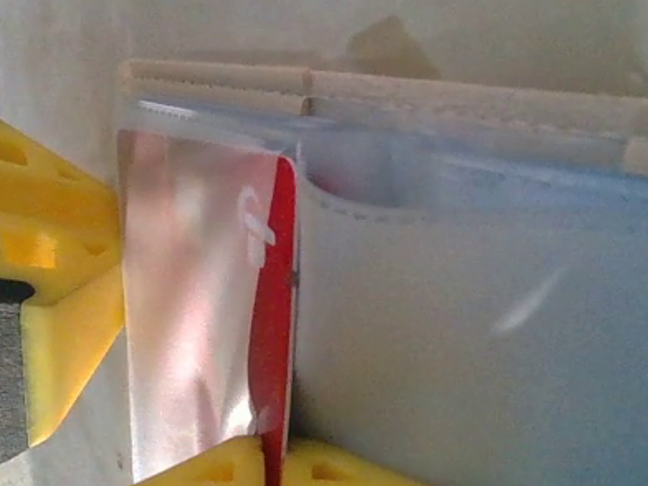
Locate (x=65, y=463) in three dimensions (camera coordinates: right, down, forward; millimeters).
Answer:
(-90, 77, 220)

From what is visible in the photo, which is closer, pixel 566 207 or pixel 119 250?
pixel 566 207

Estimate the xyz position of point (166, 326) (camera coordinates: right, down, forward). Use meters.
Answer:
(-0.032, 0.017, 0.130)

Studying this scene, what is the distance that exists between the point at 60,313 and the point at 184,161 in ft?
0.116

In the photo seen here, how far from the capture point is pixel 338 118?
0.089 metres

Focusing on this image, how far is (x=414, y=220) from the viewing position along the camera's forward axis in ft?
0.264

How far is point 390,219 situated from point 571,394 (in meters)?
0.028

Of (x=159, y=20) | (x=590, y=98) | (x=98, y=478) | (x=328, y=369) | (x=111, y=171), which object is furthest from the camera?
(x=98, y=478)

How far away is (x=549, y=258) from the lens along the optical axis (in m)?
0.070

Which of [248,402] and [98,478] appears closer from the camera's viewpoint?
[248,402]

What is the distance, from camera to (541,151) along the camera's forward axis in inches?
2.70

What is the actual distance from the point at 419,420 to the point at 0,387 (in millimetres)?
67

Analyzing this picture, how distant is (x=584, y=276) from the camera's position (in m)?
0.068

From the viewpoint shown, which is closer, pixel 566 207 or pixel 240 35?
pixel 566 207

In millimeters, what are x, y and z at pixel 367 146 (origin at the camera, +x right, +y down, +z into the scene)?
(5, -12, 84)

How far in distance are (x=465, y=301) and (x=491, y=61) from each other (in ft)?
0.089

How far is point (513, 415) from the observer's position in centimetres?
7.5

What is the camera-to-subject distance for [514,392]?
0.075 metres

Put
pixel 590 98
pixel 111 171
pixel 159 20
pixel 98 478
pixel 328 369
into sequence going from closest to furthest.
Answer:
pixel 590 98, pixel 328 369, pixel 159 20, pixel 111 171, pixel 98 478

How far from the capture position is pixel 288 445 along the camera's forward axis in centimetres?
8.8

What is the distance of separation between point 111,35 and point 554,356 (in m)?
0.110

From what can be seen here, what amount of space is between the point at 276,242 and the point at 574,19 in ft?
0.165

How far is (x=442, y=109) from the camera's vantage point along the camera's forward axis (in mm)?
76
